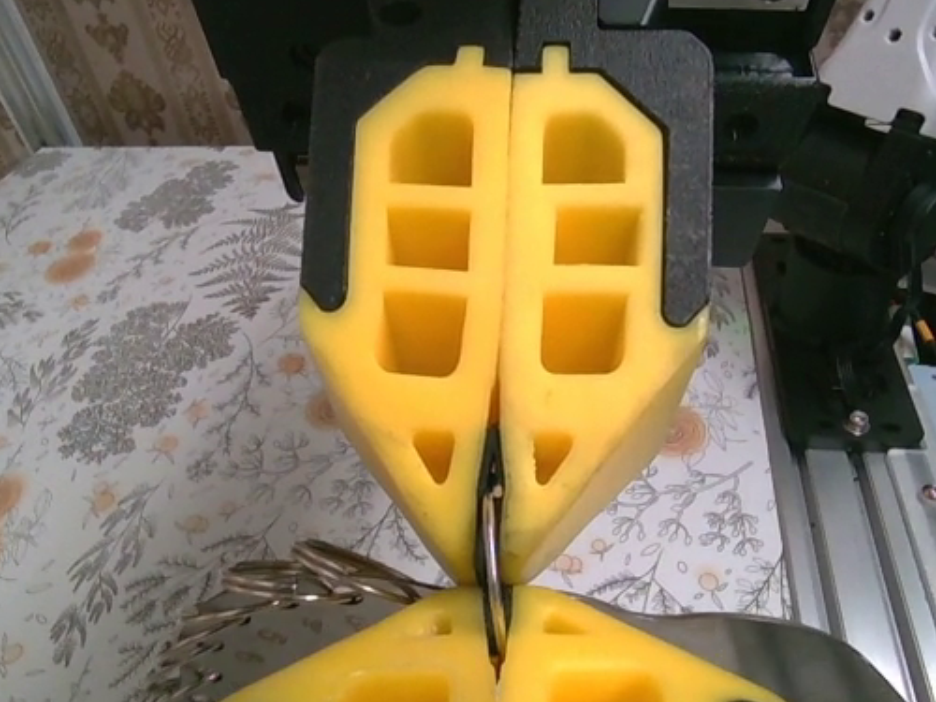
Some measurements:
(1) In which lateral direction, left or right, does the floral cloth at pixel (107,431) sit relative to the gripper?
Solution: Left
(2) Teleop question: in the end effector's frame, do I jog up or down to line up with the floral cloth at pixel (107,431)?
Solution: Down
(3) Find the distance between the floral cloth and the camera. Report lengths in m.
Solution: 0.455 meters
